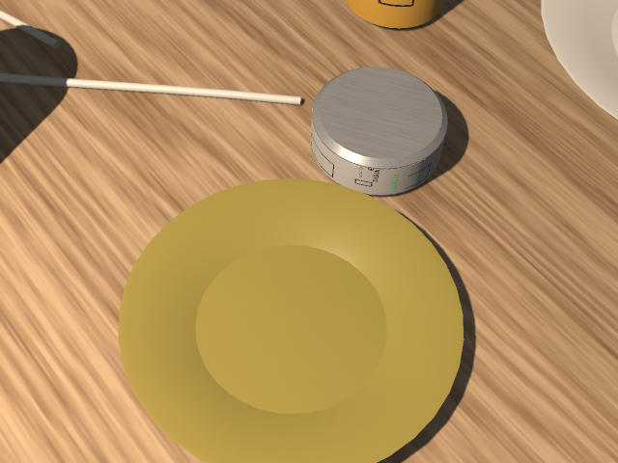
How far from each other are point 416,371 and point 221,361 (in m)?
0.106

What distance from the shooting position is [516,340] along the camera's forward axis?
1.638 feet

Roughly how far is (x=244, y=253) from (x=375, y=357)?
0.100 m

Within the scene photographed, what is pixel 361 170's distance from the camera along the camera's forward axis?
20.94 inches

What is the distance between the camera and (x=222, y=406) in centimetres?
46.2

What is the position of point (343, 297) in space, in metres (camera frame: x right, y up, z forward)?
(0.020, -0.038, 0.507)

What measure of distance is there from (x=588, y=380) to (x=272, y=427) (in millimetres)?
176

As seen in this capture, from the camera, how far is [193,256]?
0.512 meters

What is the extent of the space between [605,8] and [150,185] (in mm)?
361

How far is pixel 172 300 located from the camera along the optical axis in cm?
49.5

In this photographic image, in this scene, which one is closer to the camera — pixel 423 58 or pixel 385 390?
pixel 385 390

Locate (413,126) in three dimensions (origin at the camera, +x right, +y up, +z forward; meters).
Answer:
(0.064, 0.064, 0.542)

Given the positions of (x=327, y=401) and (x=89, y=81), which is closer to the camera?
(x=327, y=401)

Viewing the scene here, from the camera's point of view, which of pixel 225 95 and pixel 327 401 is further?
pixel 225 95

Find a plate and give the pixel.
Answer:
(291, 326)

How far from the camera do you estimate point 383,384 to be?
47.3 cm

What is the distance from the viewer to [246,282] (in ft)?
1.675

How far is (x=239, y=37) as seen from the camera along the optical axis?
0.632m
